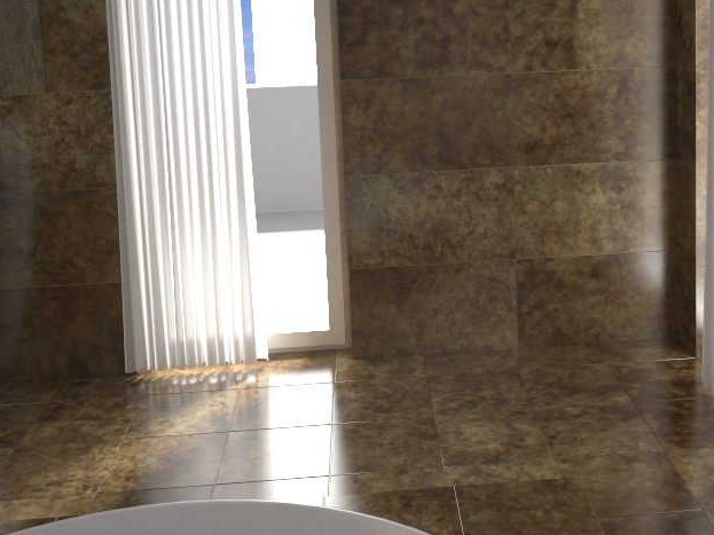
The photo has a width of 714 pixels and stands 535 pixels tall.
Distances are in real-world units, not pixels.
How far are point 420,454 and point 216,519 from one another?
81cm

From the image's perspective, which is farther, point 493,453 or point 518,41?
point 518,41

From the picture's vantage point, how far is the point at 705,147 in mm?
3465

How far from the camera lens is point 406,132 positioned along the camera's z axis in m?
3.65

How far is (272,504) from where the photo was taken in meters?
2.53

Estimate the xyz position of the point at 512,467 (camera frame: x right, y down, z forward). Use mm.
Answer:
(463, 580, 3034)

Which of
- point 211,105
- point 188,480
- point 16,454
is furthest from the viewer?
point 211,105

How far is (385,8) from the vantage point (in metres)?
3.52

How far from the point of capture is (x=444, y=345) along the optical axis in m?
3.89

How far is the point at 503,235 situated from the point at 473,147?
36 cm

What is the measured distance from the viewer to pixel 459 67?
11.7 ft

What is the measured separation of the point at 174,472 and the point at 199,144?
3.72 feet

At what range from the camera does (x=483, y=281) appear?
12.5 ft

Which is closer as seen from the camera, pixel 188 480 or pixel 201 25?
pixel 188 480

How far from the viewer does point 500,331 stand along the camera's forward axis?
3875mm

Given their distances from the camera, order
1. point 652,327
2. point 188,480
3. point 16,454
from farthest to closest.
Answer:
point 652,327, point 16,454, point 188,480

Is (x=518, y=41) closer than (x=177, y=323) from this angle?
Yes

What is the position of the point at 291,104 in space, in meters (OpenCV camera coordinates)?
(-0.41, -1.02, 6.18)

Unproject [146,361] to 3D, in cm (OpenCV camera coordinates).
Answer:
(-77, 33, 383)

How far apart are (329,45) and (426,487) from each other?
163 centimetres

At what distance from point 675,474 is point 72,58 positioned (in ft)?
7.99

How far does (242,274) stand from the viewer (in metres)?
3.74

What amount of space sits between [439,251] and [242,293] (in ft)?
2.44
